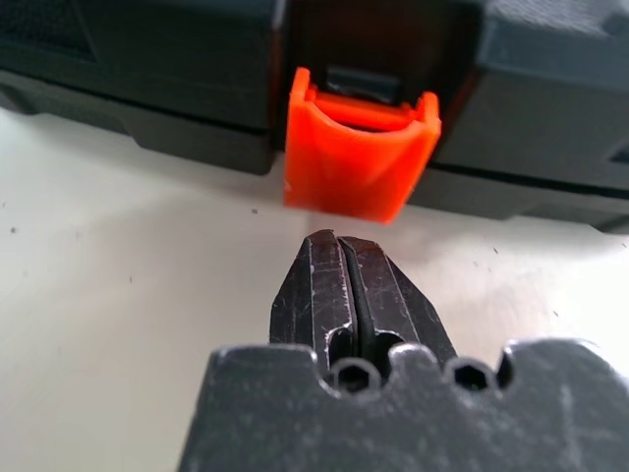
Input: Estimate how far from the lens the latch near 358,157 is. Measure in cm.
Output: 7.8 cm from the camera.
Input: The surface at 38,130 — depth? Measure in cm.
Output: Depth: 12.0 cm.
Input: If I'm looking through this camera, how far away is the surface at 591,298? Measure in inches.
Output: It's roughly 4.6 in from the lens.
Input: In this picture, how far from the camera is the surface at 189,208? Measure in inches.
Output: It's 4.5 in away.
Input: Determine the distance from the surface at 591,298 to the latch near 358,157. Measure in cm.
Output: Around 9.2 cm, point to point.
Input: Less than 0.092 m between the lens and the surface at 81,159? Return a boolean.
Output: false
